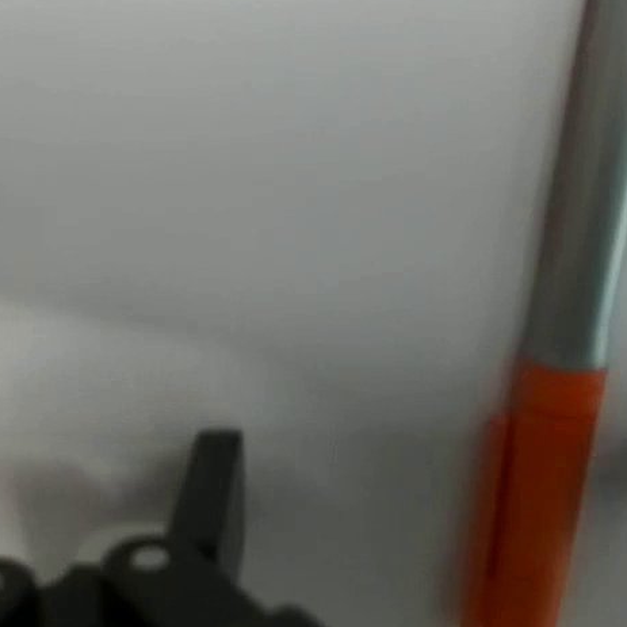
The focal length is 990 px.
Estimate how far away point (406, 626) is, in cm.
18.0
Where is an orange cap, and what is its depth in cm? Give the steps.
Pixel: (538, 448)
Opposite edges: (474, 514), (572, 533)
Size in pixels = sqrt((572 - 474)^2 + (533 - 514)^2) = 100 px
Real size: about 1.6 cm
Distance = focal length * real size / size in pixels = 990 * 1.6 / 100 = 15.8 cm
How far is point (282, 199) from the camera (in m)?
0.144
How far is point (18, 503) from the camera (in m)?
0.163
